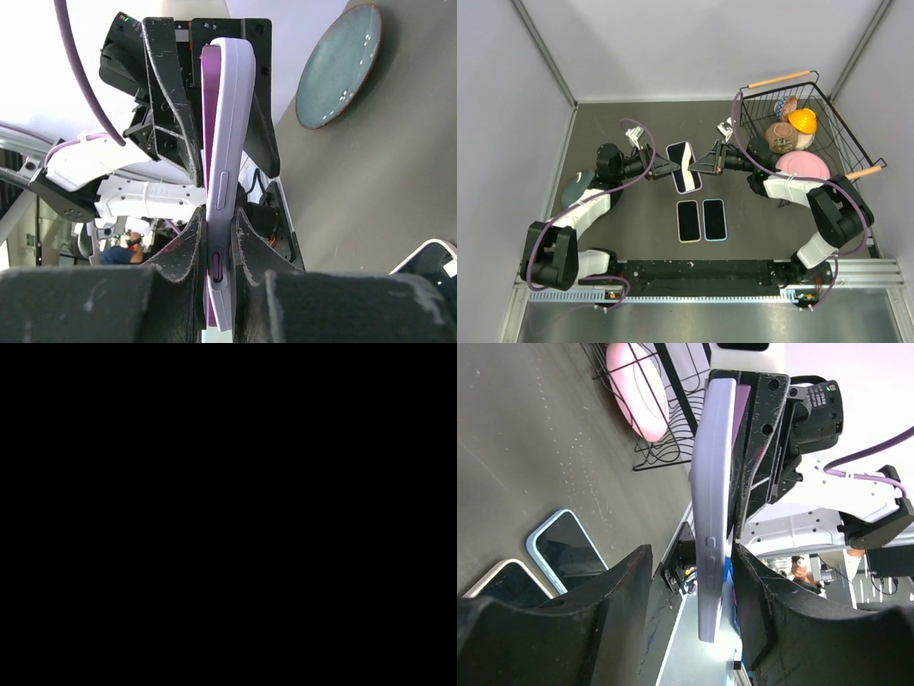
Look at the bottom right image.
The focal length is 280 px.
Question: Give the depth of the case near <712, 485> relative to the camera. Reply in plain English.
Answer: Approximately 9.3 centimeters.

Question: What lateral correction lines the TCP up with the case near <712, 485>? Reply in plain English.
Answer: 0.7 centimeters to the right or so.

